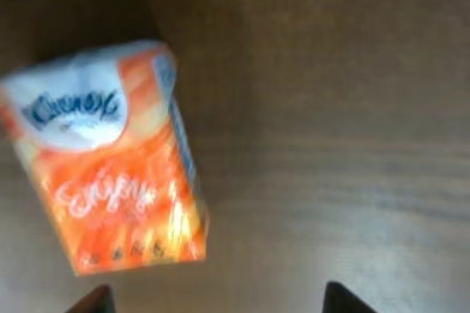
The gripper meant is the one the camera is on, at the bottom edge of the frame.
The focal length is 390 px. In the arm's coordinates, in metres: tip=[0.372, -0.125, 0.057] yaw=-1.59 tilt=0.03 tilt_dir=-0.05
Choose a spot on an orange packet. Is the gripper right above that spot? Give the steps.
Orange packet: at (85, 107)
Spot straight below the gripper: (219, 182)
Offset right in the picture ≈ -0.039 m
Offset up in the picture ≈ 0.039 m
Picture right, in the arm's axes = (cos(yaw), sin(yaw)) = (cos(-1.59), sin(-1.59)) = (-0.019, -1.000)
Picture up, in the arm's axes = (-sin(yaw), cos(yaw)) = (1.000, -0.019)
Move = offset right · picture right + offset up · picture up = -0.039 · (-0.019, -1.000) + 0.039 · (1.000, -0.019) = (0.040, 0.038) m
New position = tip + move = (0.372, -0.125) + (0.040, 0.038) = (0.412, -0.087) m
Length of the move = √(0.040² + 0.038²) = 0.055 m
Lined up (within 0.02 m)? 0.055 ≥ 0.02, so no
